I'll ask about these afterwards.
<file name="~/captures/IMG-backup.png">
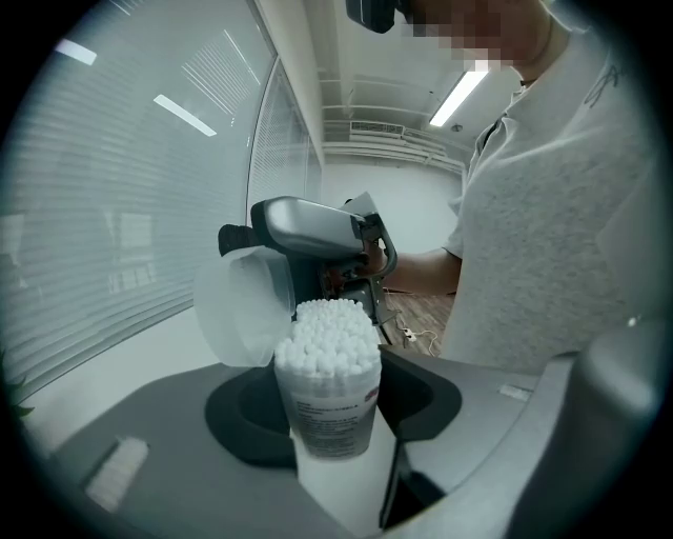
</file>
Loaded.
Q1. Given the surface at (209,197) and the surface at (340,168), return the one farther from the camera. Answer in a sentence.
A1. The surface at (340,168) is further away.

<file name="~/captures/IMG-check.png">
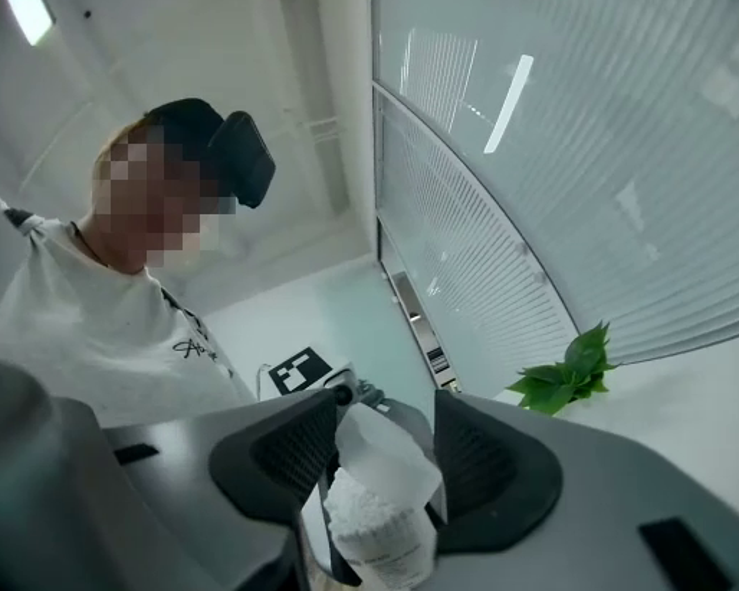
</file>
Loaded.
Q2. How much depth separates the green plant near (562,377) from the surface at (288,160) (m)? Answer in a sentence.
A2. My estimate is 1.88 meters.

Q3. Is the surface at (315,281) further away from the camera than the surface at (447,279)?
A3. Yes.

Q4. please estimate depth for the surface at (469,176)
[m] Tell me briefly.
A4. Maybe 0.58 meters.

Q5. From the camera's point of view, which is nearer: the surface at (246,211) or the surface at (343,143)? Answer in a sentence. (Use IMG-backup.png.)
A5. The surface at (246,211) is closest.

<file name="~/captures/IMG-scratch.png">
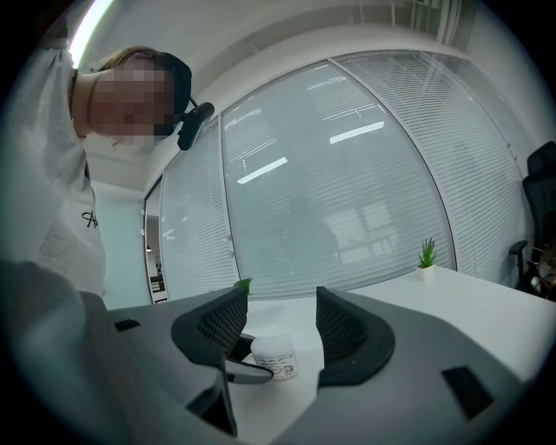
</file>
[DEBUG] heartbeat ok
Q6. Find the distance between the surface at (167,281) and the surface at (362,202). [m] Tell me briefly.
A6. Looks like 1.69 meters.

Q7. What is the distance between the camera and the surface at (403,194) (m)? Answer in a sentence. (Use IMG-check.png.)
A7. I'd estimate 1.16 meters.

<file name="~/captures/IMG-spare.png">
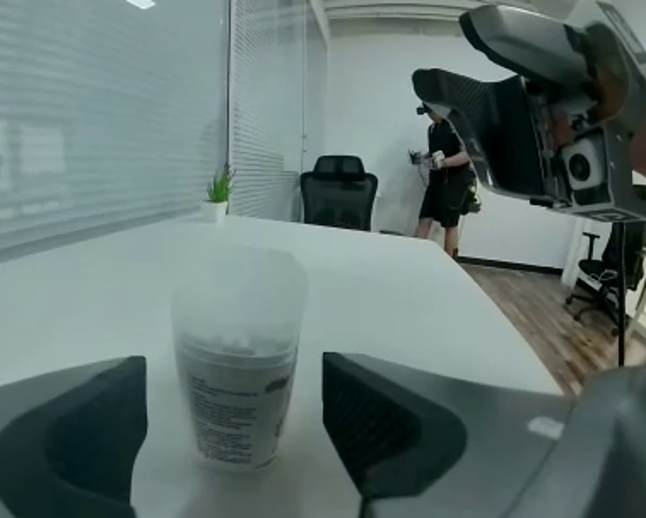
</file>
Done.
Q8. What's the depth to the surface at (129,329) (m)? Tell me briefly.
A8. Around 0.16 meters.

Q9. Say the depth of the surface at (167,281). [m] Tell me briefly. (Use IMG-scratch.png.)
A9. Estimated at 1.00 meters.

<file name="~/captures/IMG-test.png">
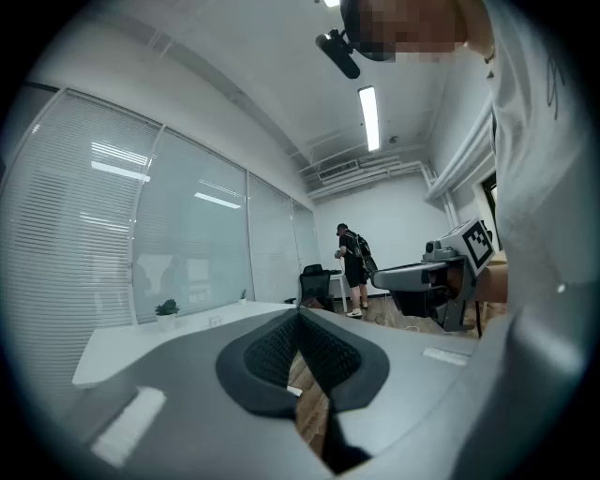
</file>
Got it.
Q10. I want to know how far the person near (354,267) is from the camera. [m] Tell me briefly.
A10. 2.29 meters or so.

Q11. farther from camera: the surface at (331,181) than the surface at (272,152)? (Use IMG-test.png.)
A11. Yes.

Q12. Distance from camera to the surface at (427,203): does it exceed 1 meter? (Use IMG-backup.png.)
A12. Yes.

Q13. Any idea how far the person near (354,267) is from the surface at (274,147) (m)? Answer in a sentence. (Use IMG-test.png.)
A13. They're about 2.62 meters apart.

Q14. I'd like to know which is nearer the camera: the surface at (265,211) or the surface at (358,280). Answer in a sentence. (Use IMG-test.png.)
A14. Pretty sure it's the surface at (265,211).

